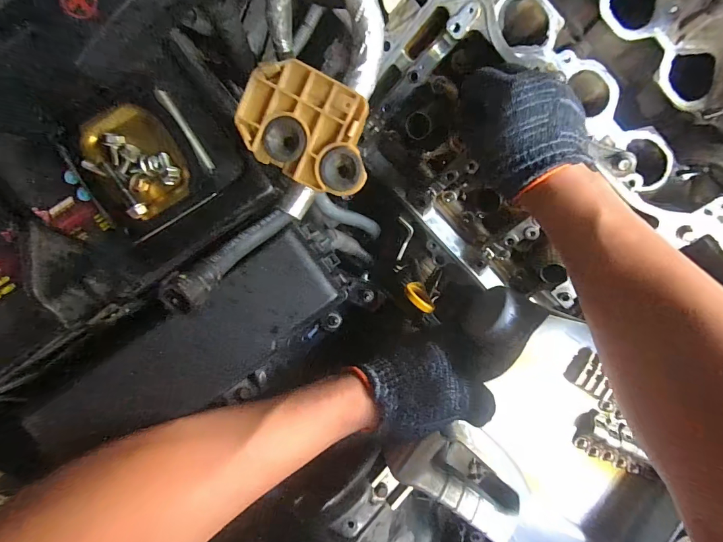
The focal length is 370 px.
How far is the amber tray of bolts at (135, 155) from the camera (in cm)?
22.4
